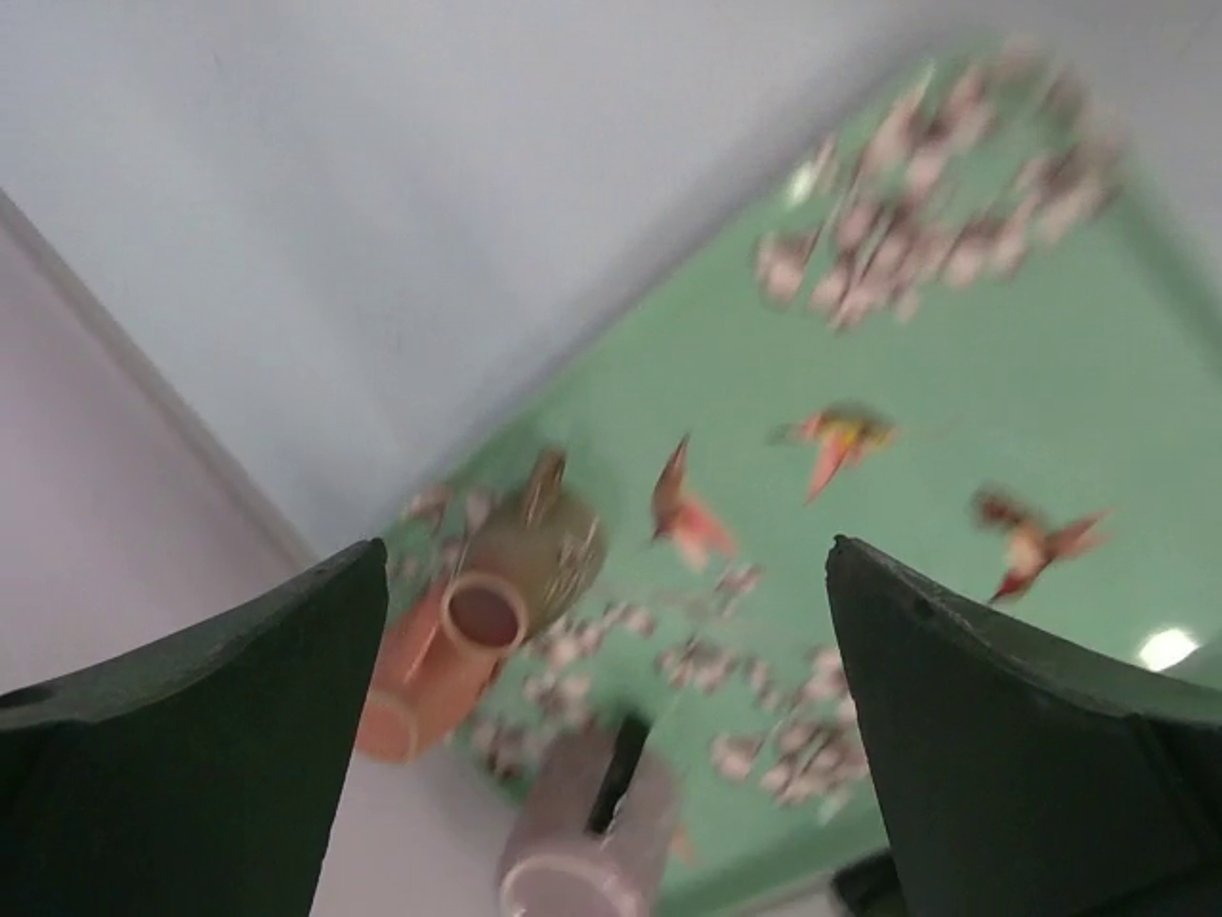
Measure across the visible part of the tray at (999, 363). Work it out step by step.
True size ~ 44.9 cm
Edge pixels: (510, 795), (1185, 255)
Size in the image = sqrt((1185 - 510)**2 + (795 - 255)**2) = 864 px
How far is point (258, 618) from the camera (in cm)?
10.2
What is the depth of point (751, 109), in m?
0.32
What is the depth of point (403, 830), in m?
0.49
